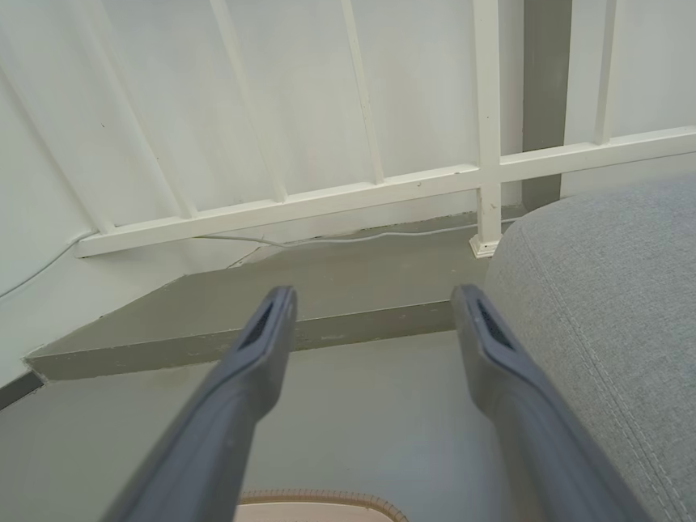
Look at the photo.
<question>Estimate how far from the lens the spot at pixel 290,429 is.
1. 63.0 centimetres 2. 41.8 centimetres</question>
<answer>1</answer>
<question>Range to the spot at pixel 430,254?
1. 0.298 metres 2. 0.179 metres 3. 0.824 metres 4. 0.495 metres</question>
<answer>3</answer>
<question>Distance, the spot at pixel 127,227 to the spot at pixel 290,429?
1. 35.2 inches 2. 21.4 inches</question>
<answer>2</answer>
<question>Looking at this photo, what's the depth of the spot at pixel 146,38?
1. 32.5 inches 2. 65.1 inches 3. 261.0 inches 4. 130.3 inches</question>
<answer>1</answer>
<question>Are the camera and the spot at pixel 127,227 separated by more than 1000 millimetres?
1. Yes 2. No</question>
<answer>2</answer>
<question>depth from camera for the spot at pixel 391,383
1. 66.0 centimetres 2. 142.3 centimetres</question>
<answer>1</answer>
